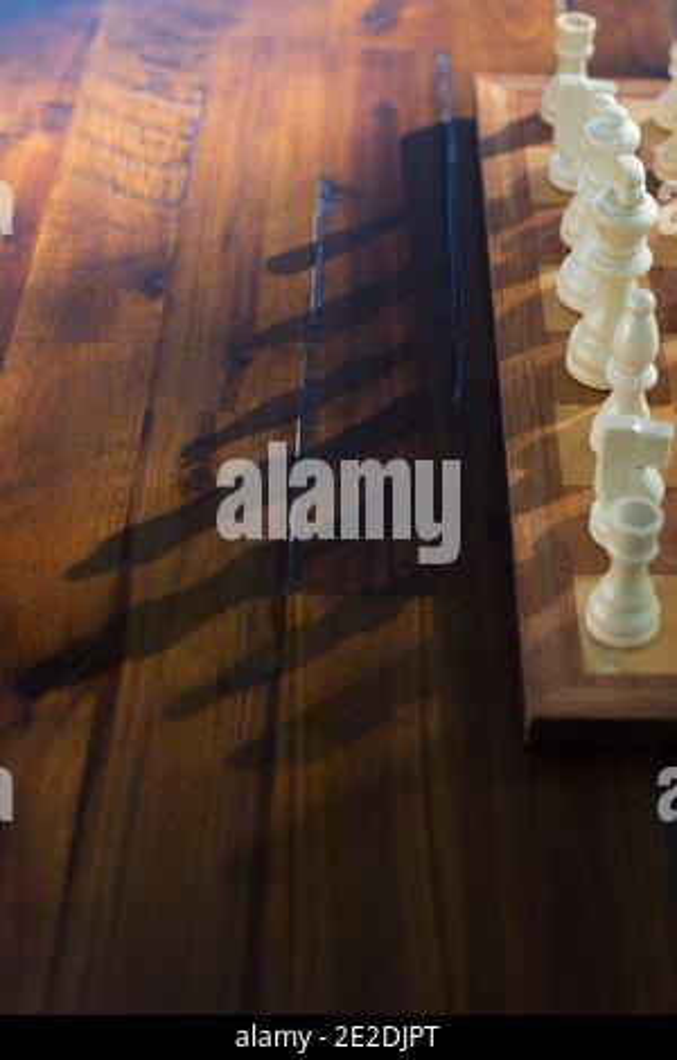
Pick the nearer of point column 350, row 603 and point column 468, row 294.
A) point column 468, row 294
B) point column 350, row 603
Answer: B
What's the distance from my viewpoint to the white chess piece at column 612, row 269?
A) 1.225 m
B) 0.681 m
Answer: B
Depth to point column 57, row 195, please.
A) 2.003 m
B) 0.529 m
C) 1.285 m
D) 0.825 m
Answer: D
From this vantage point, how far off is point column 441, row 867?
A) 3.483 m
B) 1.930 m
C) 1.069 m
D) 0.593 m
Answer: D
